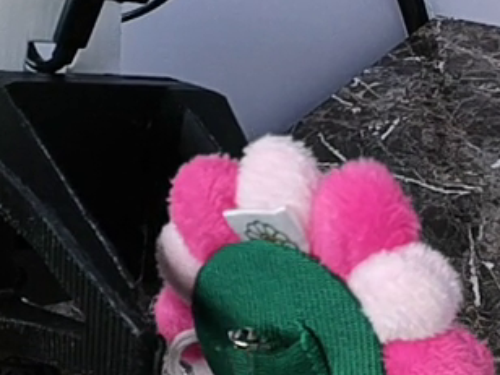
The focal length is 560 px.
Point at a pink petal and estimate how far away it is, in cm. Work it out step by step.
Location: (364, 215)
Edges: (310, 239), (402, 191)
Size in pixels = sqrt((402 - 310)^2 + (239 - 191)^2) = 104 px
Actual size: about 1.6 cm
Depth = focal length * actual size / size in pixels = 560 * 1.6 / 104 = 8.6 cm
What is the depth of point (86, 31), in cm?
15.1
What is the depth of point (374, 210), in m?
0.080
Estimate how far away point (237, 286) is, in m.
0.094
